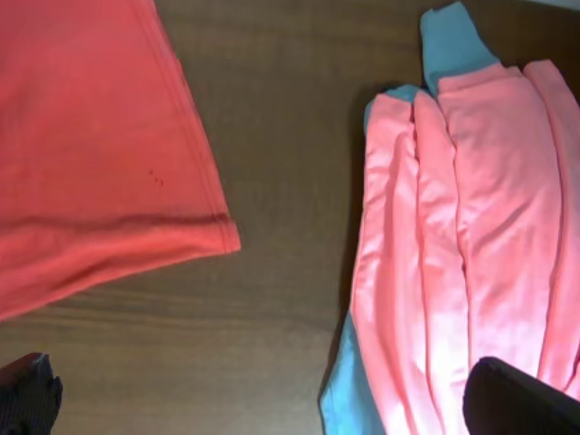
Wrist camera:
greater camera distance (point 123,125, point 456,106): point 456,106
lens-to-point 73,110 distance: 40 centimetres
point 331,95 depth (from camera): 49 centimetres
measured depth of point 311,298: 43 centimetres
point 69,151 camera distance: 39 centimetres
point 311,298–point 123,125 distance: 24 centimetres
